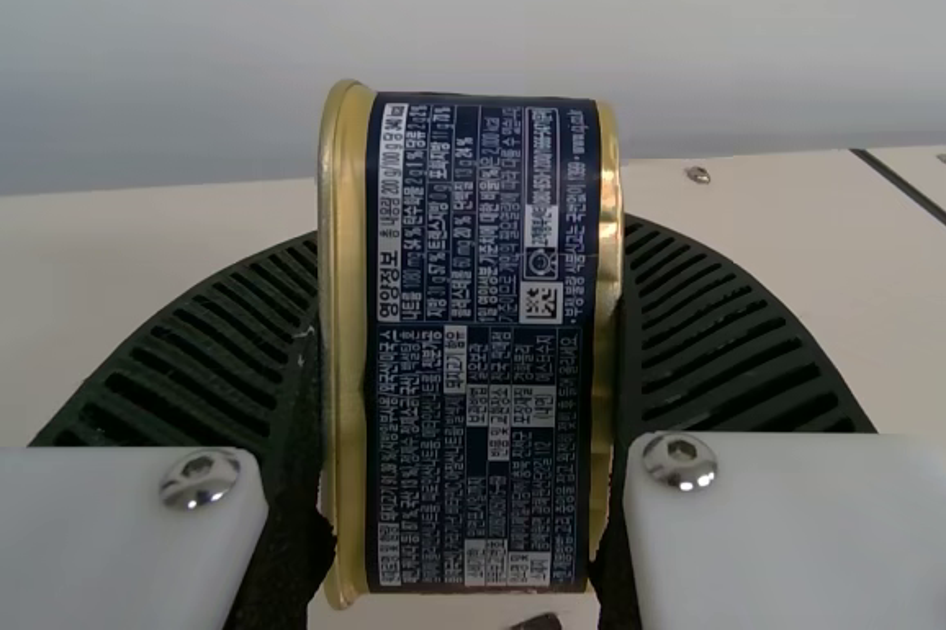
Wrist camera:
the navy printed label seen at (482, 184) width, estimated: 3.5 centimeters.
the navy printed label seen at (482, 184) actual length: 8.0 centimeters.
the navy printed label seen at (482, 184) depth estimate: 9.9 centimeters.
